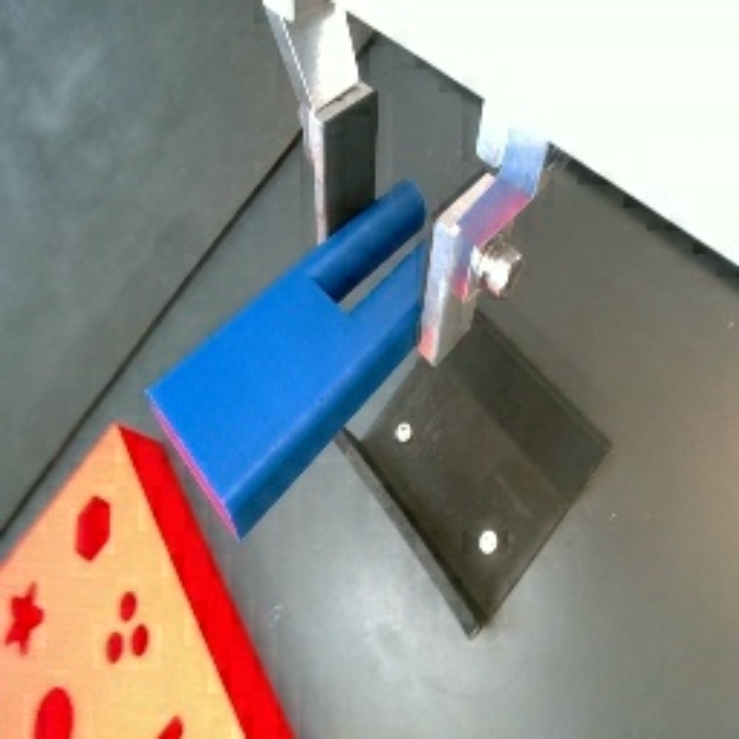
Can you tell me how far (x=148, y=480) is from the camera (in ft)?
1.090

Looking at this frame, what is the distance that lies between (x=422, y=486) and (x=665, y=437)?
0.147 metres

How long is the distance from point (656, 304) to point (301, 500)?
259 millimetres

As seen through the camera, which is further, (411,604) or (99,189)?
(99,189)

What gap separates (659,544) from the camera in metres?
0.255

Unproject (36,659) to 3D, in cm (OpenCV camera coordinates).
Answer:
(-22.6, 15.0, 31.1)

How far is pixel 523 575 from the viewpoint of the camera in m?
0.273

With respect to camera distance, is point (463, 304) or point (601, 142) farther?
point (463, 304)

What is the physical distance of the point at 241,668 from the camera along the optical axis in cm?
29.0

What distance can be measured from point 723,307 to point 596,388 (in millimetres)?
82

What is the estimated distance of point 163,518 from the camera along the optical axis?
320mm

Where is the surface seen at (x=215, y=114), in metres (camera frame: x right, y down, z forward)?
(-0.127, -0.169, 0.392)

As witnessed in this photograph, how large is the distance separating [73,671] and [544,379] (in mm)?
335

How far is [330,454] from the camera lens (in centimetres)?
33.3

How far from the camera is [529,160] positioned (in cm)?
10.0

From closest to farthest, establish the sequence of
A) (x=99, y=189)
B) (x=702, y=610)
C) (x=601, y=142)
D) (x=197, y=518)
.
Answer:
(x=601, y=142), (x=702, y=610), (x=197, y=518), (x=99, y=189)

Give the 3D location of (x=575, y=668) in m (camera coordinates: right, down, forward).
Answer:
(0.121, 0.125, 0.253)

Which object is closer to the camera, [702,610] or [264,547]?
[702,610]

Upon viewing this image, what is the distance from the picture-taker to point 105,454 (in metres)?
0.337

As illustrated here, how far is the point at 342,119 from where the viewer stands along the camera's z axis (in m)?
0.132

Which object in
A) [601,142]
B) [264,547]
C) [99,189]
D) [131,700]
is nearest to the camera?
[601,142]

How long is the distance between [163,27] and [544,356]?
1.175 feet

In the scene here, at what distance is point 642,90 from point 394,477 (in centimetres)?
25.9
